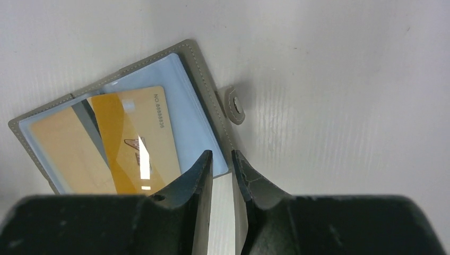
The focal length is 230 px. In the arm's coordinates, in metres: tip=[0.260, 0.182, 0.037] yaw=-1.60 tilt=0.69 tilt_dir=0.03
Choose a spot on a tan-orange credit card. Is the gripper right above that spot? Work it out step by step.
Tan-orange credit card: at (131, 112)
Going straight down, the gripper lands at: (223, 141)
Offset right in the image ≈ -0.067 m
Offset up in the image ≈ 0.023 m
Image right, in the arm's axes = (cos(yaw), sin(yaw)) = (cos(-1.60), sin(-1.60)) = (-0.029, -1.000)
Image up, in the arm's axes = (-sin(yaw), cos(yaw)) = (1.000, -0.029)
Move = offset right × image right + offset up × image up = -0.067 × (-0.029, -1.000) + 0.023 × (1.000, -0.029) = (0.025, 0.066) m
Goal = tip + move = (0.260, 0.182) + (0.025, 0.066) = (0.285, 0.248) m
Distance to move = √(0.025² + 0.066²) = 0.071 m
Lined up (within 0.02 m)? 0.071 ≥ 0.02, so no
